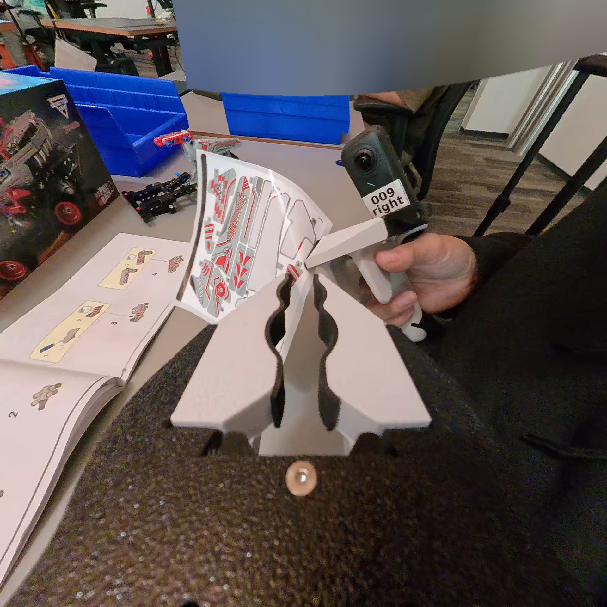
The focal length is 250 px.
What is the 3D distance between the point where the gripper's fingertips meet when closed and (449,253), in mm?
136

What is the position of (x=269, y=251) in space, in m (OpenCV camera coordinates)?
(-0.021, -0.032, 0.155)

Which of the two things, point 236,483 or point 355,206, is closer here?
point 236,483

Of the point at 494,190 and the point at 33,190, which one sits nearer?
the point at 33,190

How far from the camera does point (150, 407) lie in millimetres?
67

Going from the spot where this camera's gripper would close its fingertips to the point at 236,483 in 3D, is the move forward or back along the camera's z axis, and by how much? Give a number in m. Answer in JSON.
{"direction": "back", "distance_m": 0.103}

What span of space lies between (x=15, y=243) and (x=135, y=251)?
4.14 inches

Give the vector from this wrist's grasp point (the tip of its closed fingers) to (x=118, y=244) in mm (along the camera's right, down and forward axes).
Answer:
(-239, -62, 176)

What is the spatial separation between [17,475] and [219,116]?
0.83 metres

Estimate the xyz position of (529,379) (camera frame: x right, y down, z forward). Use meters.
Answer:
(0.138, 0.047, 0.156)

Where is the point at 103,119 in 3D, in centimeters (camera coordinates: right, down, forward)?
(-29.3, -26.9, 37.3)

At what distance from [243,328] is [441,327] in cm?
21.9

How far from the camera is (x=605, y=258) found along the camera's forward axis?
0.490 ft

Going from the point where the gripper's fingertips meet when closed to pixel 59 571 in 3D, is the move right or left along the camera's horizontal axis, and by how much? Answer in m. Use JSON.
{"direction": "left", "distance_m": 0.040}

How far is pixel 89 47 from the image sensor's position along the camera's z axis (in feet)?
8.28

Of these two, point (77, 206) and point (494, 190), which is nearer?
point (77, 206)

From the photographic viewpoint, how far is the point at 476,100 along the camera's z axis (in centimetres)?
298.3

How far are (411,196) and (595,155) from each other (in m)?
0.53

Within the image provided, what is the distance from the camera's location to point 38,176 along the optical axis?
28.3 cm

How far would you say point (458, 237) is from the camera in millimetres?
238

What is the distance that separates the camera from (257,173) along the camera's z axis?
0.510 feet

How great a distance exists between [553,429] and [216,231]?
8.96 inches

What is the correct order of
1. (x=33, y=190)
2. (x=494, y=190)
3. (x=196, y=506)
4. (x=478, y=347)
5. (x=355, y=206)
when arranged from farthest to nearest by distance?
(x=494, y=190) → (x=355, y=206) → (x=33, y=190) → (x=478, y=347) → (x=196, y=506)

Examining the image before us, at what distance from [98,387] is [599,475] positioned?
0.959ft

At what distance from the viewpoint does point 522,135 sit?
2976 millimetres

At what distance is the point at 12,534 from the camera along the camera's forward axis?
14.7cm

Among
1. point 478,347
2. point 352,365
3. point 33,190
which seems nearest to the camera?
point 352,365
